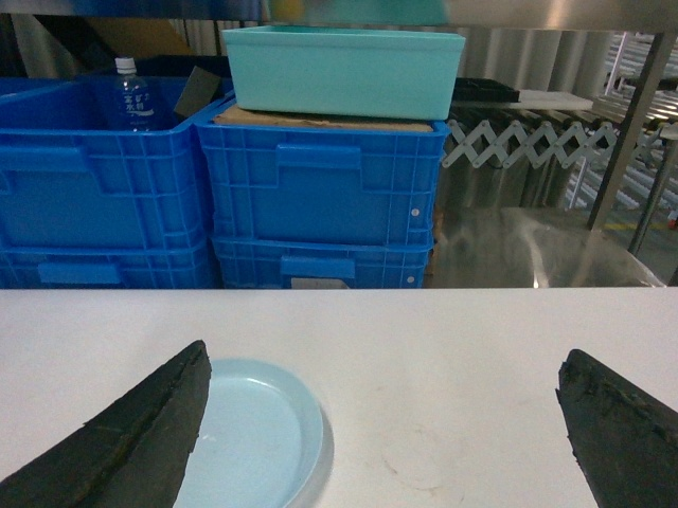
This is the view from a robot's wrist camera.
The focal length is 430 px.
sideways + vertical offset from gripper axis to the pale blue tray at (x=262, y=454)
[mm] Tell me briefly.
It's 79 millimetres left and 245 millimetres down.
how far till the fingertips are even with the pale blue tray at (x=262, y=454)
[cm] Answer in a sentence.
The pale blue tray at (x=262, y=454) lies ahead of the gripper tips, along the gripper axis, by 14.9 centimetres.
